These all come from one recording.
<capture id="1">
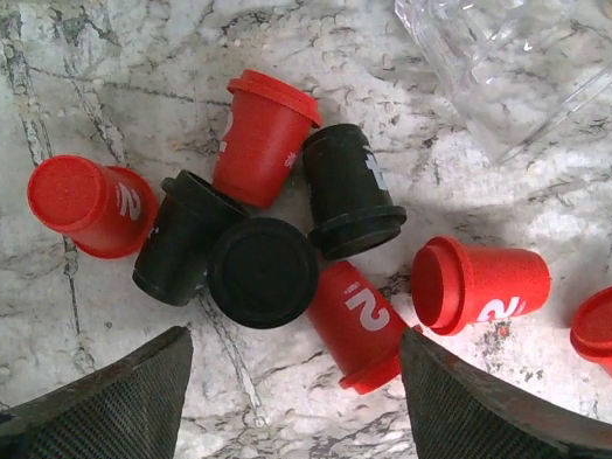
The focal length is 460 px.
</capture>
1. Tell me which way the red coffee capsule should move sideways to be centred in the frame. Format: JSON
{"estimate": "right"}
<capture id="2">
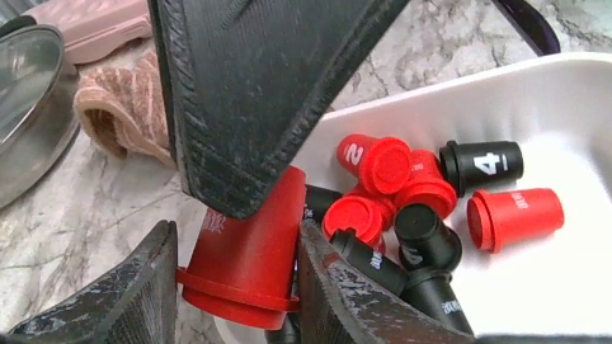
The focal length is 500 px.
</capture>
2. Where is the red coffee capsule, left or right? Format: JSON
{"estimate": "right"}
